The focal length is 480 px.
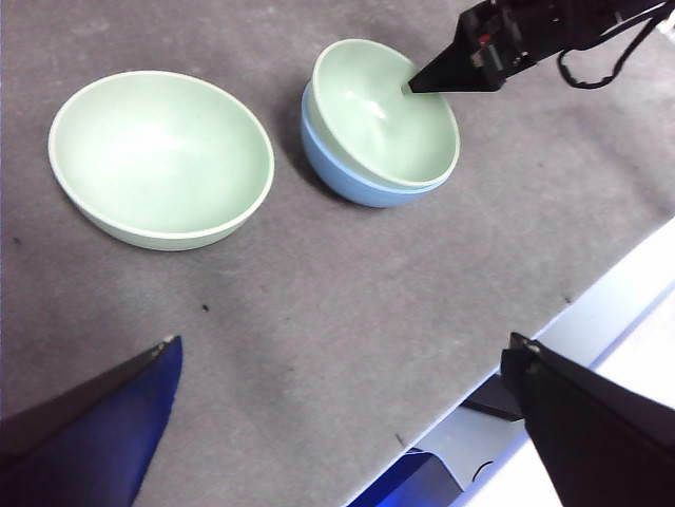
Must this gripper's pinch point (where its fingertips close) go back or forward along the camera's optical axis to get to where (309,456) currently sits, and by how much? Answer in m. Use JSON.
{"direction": "forward", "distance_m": 0.175}

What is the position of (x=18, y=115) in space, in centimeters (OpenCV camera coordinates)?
(-24.2, -10.3, 35.5)

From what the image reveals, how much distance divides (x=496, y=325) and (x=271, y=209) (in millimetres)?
213

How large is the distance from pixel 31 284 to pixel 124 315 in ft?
0.193

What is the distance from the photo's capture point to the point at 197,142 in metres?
0.374

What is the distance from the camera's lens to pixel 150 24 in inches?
17.41

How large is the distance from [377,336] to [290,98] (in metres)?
0.244

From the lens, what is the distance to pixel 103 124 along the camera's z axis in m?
0.335

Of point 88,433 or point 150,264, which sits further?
point 150,264

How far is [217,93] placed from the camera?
1.171ft

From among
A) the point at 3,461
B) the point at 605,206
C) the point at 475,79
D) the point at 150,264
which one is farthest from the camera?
the point at 605,206

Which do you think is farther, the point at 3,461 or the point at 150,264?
the point at 150,264

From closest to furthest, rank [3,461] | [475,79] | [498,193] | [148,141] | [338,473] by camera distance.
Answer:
1. [3,461]
2. [338,473]
3. [148,141]
4. [475,79]
5. [498,193]

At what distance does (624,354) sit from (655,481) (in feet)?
1.368

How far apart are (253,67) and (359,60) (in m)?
0.109

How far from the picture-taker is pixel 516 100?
585mm

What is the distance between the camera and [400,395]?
348mm

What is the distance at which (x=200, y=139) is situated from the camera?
0.374 meters

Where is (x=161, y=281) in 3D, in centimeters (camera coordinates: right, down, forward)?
(-12.6, 1.9, 33.1)

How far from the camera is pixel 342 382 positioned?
0.338 meters

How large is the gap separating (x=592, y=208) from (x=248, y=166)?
0.386 meters

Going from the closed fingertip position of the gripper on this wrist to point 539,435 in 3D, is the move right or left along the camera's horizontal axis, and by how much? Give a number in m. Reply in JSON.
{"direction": "right", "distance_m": 0.047}

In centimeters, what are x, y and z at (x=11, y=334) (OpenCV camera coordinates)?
(-19.7, 4.7, 28.4)

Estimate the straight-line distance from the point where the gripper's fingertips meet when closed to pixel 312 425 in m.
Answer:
0.205

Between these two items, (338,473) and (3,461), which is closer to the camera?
(3,461)

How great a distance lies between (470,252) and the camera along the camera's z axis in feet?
1.443

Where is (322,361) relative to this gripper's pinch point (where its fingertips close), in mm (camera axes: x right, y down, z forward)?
(-16, 50, 208)
